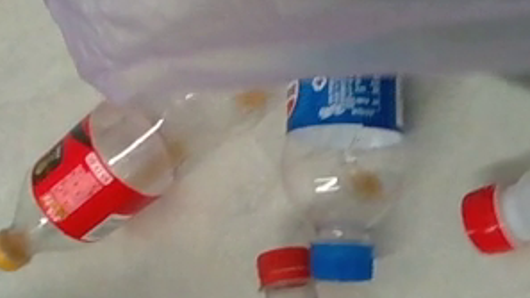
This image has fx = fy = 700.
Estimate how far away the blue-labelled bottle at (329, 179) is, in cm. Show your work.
Real span ≈ 5.8 cm
Opposite edges: (284, 179), (400, 179)
Span in pixels = 400 − 284 = 116 px
Depth = focal length × real span ÷ span in pixels = 700 × 5.8 ÷ 116 = 35.0 cm
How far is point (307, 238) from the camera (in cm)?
39.3
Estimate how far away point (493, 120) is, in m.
0.335
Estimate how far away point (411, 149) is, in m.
0.361
